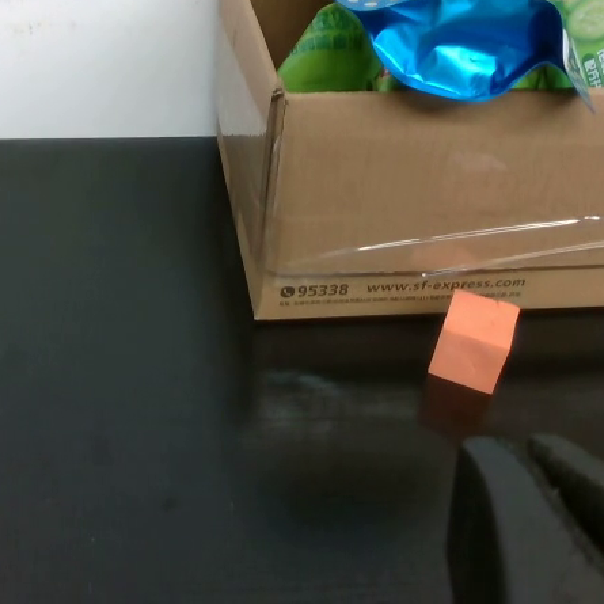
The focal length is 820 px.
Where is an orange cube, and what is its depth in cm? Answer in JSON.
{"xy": [475, 344], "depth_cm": 45.1}
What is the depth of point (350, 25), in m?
0.472
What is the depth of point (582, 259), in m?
0.484
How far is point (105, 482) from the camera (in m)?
0.409
